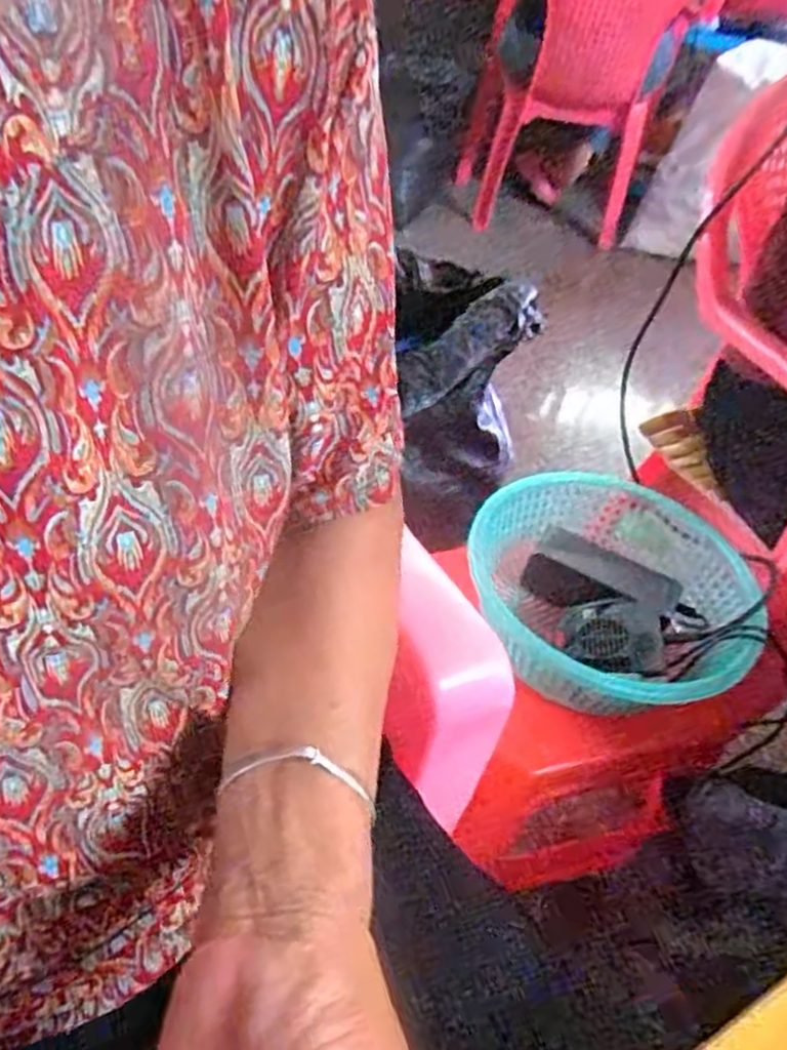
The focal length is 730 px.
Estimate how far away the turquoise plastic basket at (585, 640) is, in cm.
64.0
